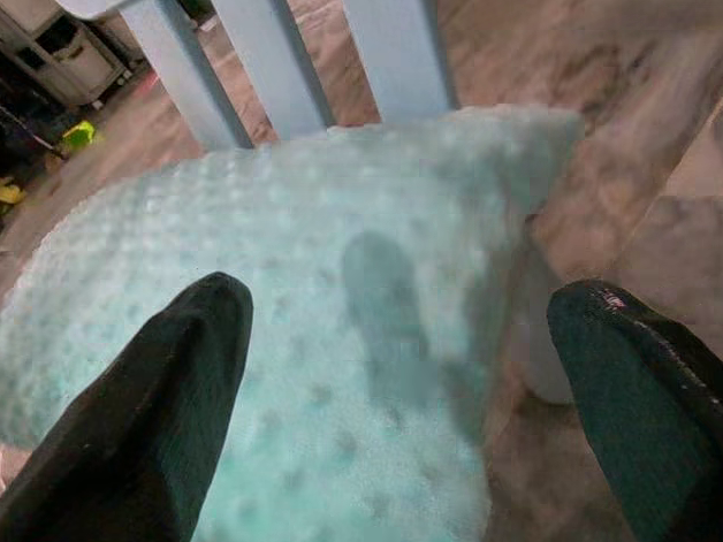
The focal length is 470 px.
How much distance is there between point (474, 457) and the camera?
0.505ft

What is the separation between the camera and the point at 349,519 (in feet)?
0.457

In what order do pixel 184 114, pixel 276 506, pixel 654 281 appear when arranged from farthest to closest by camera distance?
pixel 654 281 > pixel 184 114 > pixel 276 506

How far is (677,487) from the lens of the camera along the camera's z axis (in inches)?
2.62

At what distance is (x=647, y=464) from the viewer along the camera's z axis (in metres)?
0.073

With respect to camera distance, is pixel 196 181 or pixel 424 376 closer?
pixel 424 376

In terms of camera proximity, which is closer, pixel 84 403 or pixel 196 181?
pixel 84 403

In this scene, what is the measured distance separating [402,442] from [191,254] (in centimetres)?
13.5

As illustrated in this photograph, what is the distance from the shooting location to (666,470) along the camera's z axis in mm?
68

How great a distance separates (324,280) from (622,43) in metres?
0.882

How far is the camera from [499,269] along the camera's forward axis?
0.594 ft

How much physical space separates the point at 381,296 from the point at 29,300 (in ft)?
0.765

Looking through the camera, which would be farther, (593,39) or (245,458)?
(593,39)

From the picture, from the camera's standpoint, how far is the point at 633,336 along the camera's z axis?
0.247 ft

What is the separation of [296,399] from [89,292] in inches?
6.17

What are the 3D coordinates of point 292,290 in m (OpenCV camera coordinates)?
(-0.026, 0.008, 0.179)

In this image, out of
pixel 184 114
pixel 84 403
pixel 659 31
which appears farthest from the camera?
pixel 659 31

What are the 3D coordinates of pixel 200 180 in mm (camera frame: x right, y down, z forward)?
(-91, -51, 264)

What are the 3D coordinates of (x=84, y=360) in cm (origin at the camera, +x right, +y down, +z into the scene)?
(-13.1, 4.2, 22.1)

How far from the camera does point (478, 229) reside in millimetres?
181

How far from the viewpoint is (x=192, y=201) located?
252mm

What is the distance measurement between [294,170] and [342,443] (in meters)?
0.132

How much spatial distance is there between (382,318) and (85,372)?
147 mm
